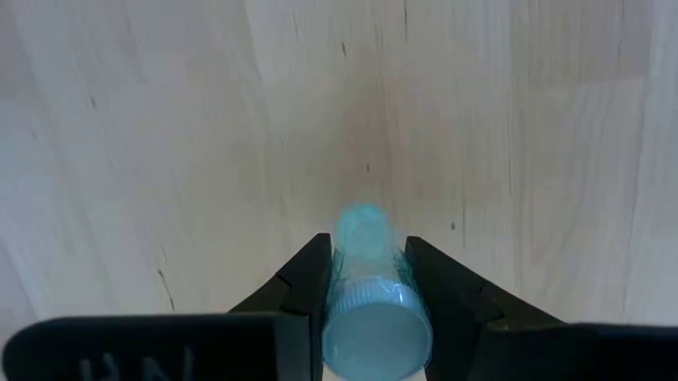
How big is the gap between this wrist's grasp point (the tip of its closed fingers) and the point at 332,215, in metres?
0.040

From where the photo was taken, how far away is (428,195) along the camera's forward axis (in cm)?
14.0

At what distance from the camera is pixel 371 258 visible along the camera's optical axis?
0.303 ft

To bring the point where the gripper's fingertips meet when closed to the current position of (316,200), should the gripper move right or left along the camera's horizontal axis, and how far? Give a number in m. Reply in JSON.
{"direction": "left", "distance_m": 0.021}

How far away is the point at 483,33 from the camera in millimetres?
121

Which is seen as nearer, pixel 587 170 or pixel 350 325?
pixel 350 325

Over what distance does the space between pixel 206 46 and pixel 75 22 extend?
0.052 meters

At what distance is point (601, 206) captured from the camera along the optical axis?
0.135 meters

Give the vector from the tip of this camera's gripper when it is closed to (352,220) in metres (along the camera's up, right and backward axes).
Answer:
(0.008, -0.006, -0.027)

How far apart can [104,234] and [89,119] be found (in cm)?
5.3

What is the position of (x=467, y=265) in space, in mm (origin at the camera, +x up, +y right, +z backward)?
(-31, 54, -147)

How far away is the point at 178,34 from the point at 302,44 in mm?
48

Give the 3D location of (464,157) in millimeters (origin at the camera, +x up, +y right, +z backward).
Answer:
(14, 48, -134)

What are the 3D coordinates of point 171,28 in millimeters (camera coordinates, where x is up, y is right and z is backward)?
(63, -65, -129)

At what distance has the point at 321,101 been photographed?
0.132 metres

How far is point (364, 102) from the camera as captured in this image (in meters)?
0.131

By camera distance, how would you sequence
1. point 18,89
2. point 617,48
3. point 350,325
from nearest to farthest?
point 350,325 < point 617,48 < point 18,89

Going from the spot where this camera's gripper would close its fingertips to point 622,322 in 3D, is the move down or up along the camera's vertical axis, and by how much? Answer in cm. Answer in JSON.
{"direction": "down", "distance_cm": 3.8}

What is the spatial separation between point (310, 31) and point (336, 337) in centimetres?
10.5

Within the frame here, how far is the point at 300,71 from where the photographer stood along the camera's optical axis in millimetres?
130

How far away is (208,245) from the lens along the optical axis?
15.4 centimetres

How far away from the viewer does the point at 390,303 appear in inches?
2.76

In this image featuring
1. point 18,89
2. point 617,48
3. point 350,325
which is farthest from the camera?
point 18,89

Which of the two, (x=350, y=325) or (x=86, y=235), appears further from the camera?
(x=86, y=235)

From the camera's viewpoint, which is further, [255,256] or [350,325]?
[255,256]

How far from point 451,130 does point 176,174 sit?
0.115 m

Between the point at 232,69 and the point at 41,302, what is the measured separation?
15.6 cm
